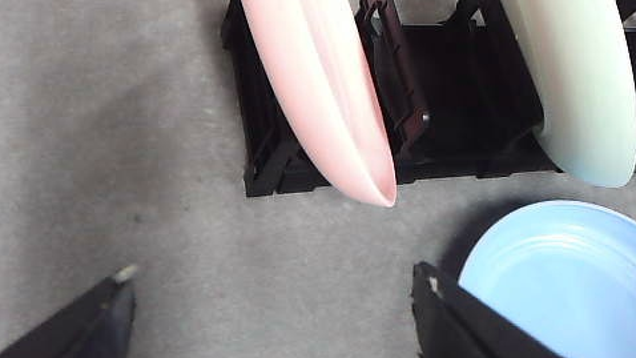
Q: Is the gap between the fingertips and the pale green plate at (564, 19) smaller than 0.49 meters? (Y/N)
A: Y
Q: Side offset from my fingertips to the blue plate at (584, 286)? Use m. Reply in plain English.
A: To be in line with the blue plate at (584, 286), the fingertips should slide 0.194 meters to the right.
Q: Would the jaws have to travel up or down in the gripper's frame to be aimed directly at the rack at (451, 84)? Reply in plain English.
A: For pointing at the rack at (451, 84), the required vertical shift in the gripper frame is down.
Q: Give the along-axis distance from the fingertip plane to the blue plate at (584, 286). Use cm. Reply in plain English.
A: Along the tool axis, the blue plate at (584, 286) sits beyond the tool tip by 22.1 centimeters.
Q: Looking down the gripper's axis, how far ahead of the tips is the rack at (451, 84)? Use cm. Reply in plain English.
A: Along the tool axis, the rack at (451, 84) sits beyond the tool tip by 30.2 centimeters.
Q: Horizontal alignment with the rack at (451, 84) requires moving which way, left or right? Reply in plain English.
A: To line up with the rack at (451, 84), the gripper must shift right.
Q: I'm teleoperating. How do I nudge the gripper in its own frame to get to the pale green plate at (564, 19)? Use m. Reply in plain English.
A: The TCP reaches the pale green plate at (564, 19) after a tool-frame translation of 0.128 meters to the right, 0.026 meters up and 0.166 meters forward.
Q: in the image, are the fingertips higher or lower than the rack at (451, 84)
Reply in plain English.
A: In the image, the fingertips appear lower than the rack at (451, 84).
